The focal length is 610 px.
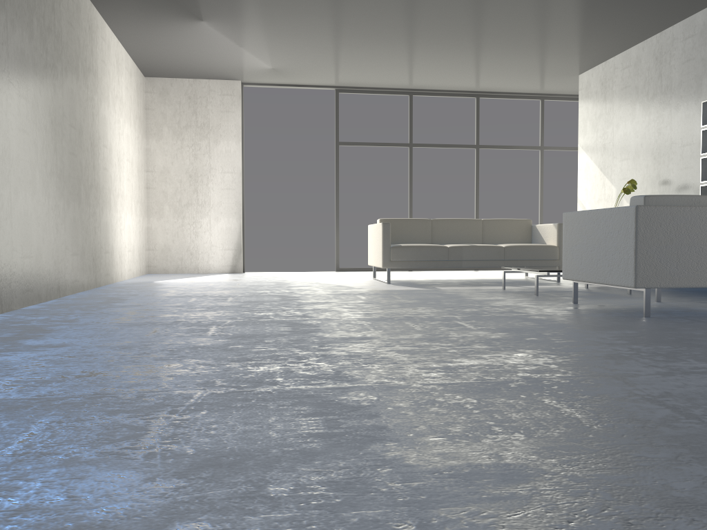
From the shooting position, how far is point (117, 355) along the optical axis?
7.17 ft

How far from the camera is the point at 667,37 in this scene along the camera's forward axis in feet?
19.7

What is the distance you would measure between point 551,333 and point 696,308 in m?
1.59

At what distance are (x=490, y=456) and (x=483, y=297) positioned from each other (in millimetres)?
3344

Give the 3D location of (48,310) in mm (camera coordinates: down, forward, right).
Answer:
(269, 3646, -1815)

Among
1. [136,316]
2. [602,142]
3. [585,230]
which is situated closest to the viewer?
[136,316]

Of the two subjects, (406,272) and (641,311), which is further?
(406,272)

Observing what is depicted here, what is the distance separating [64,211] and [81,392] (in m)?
3.35

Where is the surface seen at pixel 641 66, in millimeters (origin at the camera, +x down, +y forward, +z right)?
(-2090, 6446, 3028)

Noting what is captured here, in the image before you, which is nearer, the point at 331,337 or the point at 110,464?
the point at 110,464

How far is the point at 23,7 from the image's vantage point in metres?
3.80

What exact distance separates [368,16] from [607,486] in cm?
539

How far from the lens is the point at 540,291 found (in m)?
4.96

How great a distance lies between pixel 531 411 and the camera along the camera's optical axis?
1447mm

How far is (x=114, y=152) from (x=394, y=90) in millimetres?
3901

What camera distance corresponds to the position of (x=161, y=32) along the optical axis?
20.1 feet

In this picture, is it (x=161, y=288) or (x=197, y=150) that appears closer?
(x=161, y=288)

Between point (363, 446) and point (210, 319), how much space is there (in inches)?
84.4

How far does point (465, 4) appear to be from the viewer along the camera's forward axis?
5406mm

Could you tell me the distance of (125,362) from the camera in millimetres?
2045

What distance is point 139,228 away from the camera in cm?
738

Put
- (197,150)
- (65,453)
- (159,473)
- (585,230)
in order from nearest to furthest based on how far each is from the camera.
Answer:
(159,473)
(65,453)
(585,230)
(197,150)

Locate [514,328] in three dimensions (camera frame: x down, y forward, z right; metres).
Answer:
(0.30, 2.83, 0.74)
